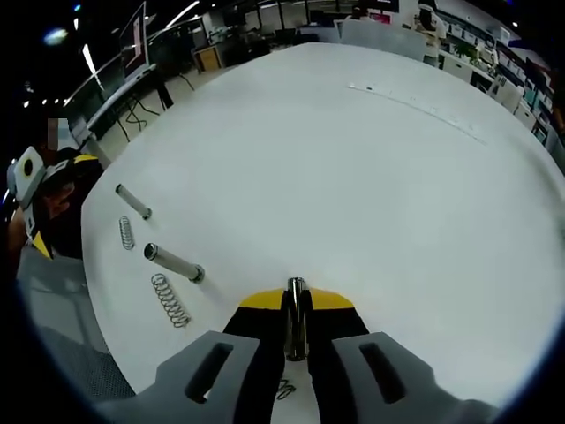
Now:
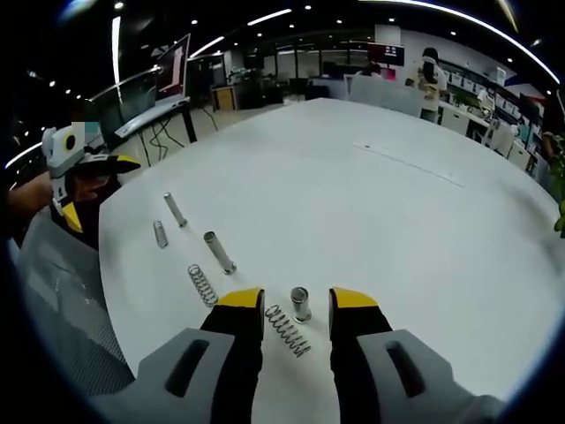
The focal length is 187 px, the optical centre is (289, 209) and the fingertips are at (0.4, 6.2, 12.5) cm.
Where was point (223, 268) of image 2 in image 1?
[188, 277]
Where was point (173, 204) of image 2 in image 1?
[130, 196]
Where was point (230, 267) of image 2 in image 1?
[197, 274]
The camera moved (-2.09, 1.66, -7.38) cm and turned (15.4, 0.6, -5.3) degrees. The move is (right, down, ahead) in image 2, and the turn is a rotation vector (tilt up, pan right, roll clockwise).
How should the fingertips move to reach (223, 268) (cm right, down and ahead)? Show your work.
In image 1: (188, 277)
Lens distortion: too large to triangulate
Depth by eye ≈ 18.6 cm
Right of the camera ≈ -7.1 cm
Down from the camera ≈ 6.4 cm
From the fingertips = (right, down, depth) − fingertips = (-7.1, 6.4, 18.6) − (0.4, 6.2, 12.5) = (-7.5, 0.2, 6.1) cm
Would the fingertips close on that exact spot? no
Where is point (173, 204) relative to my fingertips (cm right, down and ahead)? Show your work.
In image 1: (130, 196)
Lens distortion: too large to triangulate
Depth by eye ≈ 22.4 cm
Right of the camera ≈ -16.1 cm
Down from the camera ≈ -0.6 cm
From the fingertips = (right, down, depth) − fingertips = (-16.1, -0.6, 22.4) − (0.4, 6.2, 12.5) = (-16.5, -6.8, 9.9) cm
Would the fingertips close on that exact spot? no
